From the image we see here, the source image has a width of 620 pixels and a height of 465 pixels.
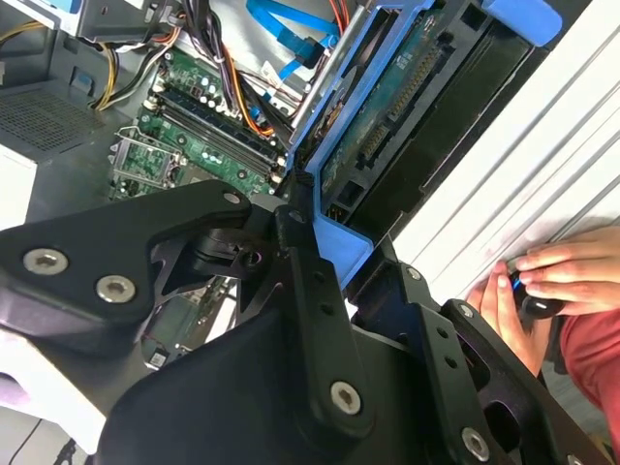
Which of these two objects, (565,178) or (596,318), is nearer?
(565,178)

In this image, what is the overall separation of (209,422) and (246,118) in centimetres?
33.2

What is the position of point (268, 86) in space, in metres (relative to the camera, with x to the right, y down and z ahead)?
(-0.035, -0.130, 0.345)

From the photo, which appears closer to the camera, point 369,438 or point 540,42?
point 369,438

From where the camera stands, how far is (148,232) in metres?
0.080

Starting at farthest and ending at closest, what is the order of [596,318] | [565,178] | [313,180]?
1. [596,318]
2. [565,178]
3. [313,180]

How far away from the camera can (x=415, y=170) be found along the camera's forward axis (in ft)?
0.388

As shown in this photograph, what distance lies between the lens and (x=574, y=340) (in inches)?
27.03

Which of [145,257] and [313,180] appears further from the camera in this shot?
[313,180]

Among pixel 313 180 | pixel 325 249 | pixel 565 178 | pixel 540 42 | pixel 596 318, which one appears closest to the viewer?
pixel 540 42

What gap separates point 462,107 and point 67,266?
0.100 meters

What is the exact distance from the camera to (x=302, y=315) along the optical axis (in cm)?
7.4

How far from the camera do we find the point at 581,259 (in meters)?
0.412

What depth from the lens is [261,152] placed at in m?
0.406

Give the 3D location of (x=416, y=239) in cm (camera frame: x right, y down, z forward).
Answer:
(13.2, 1.1, 47.2)

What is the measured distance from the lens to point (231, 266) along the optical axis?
0.365 feet

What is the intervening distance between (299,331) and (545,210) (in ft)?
1.513

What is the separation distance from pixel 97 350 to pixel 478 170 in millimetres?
433

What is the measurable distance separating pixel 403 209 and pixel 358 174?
19 mm

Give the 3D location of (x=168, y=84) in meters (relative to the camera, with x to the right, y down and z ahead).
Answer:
(-0.143, -0.149, 0.391)

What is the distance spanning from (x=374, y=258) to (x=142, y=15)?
0.954ft

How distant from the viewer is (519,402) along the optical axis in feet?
0.293

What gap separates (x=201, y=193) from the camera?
0.103 meters
